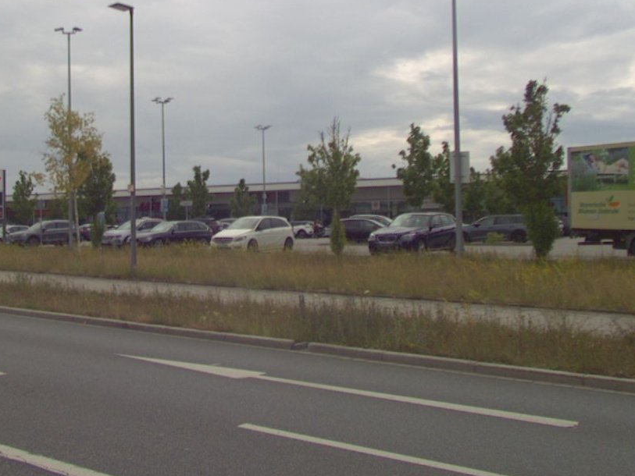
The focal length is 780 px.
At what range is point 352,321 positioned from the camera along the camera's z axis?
32.9 feet

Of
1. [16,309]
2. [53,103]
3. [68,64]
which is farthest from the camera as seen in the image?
[68,64]

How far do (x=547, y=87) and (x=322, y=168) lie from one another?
7133 mm

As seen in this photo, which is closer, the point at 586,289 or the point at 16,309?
the point at 16,309

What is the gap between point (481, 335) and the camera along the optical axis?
9586mm

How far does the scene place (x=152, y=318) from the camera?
38.3 feet

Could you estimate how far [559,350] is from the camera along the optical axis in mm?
9945

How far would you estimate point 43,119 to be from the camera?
24002mm

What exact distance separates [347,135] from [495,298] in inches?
455

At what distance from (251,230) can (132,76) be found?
12.3 meters

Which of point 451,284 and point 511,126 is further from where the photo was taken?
point 511,126

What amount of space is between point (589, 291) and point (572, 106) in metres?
7.32

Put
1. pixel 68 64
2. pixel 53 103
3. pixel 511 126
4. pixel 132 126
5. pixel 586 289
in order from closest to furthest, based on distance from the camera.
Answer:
pixel 586 289, pixel 132 126, pixel 511 126, pixel 53 103, pixel 68 64

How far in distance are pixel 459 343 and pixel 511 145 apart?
14.2 meters

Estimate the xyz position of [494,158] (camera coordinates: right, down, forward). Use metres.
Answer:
(4.70, -2.13, 22.68)

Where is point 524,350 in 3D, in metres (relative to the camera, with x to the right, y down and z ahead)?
(2.19, 1.19, 9.22)

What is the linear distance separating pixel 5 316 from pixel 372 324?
262 inches

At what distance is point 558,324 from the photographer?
11420mm

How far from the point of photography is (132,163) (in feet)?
65.6

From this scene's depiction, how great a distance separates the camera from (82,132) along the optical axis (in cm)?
2490

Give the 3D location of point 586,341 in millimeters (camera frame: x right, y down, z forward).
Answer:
(2825, 1074, 9231)

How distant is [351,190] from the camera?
25743 mm

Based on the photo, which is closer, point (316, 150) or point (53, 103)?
point (53, 103)
